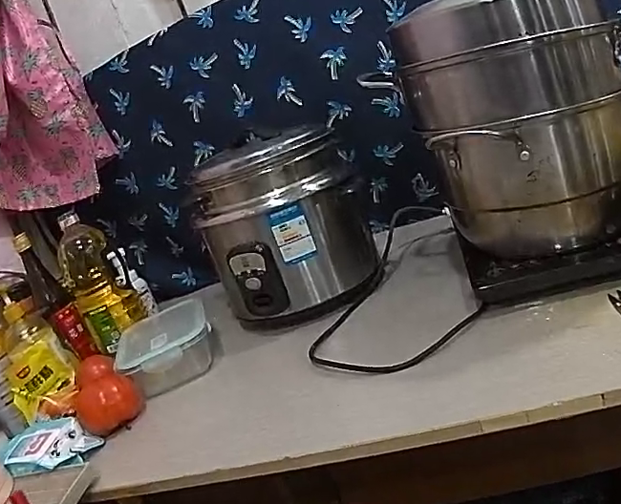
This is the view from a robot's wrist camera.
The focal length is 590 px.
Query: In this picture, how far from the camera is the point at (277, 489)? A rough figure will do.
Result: about 72 centimetres
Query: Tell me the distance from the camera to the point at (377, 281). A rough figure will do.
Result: about 90 centimetres
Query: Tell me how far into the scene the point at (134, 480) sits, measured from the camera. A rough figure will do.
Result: about 61 centimetres
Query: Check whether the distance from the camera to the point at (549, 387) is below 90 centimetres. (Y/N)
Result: Y
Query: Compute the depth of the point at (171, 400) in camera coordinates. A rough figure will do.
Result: about 78 centimetres
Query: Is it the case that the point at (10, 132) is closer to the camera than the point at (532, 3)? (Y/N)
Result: N
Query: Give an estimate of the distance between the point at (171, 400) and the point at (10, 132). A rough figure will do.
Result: about 63 centimetres
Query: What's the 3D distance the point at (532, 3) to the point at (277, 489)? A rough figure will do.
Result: about 66 centimetres
